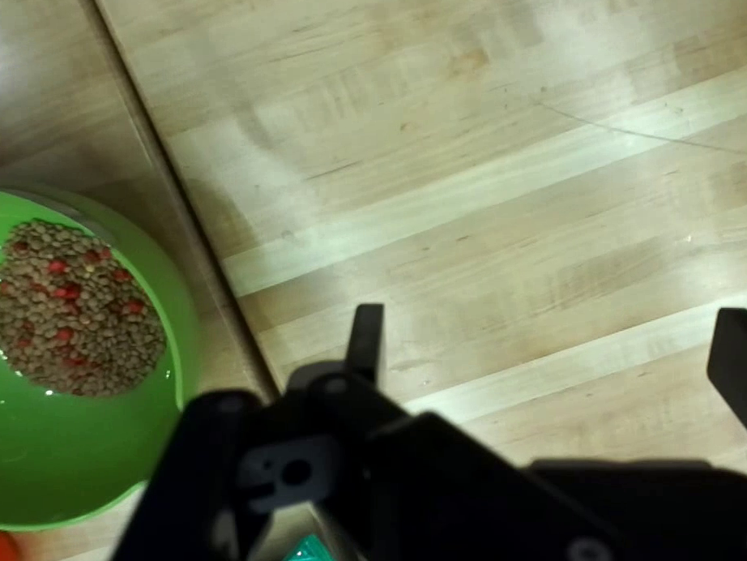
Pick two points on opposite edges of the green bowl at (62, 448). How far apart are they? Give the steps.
Physical size ≈ 17.8 cm
Edge pixels: (61, 193), (61, 524)
Size in pixels = 524 - 193 = 331 px
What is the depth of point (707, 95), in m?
0.35
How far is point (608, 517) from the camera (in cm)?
8.5
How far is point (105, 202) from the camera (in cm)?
36.1
